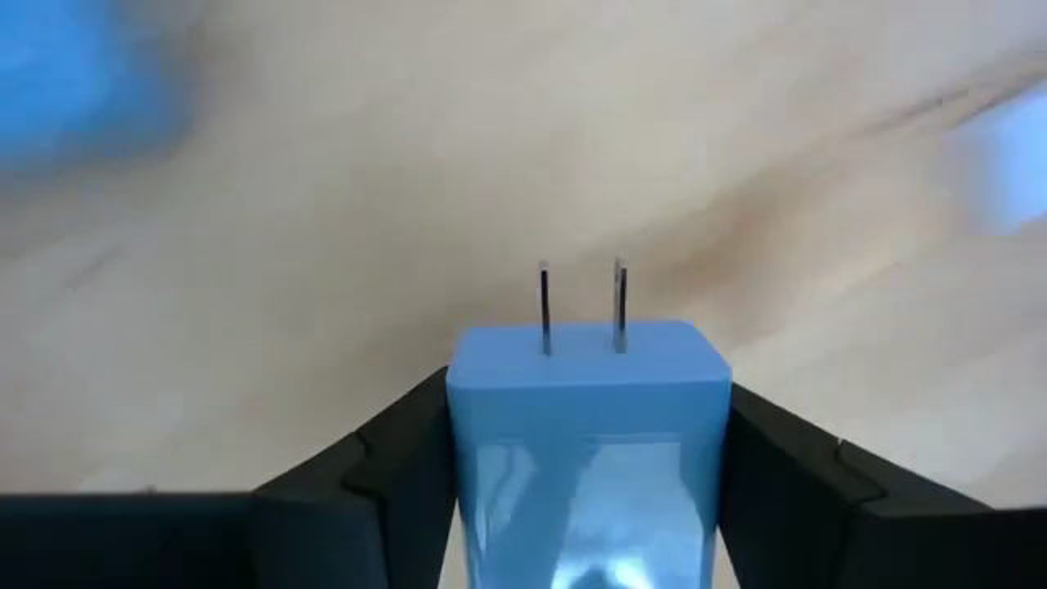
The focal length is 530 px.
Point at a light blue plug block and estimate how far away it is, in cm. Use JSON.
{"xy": [589, 432], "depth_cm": 8.2}
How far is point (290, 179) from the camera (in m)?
0.114
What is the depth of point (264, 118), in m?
0.110
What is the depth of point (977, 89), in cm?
15.9
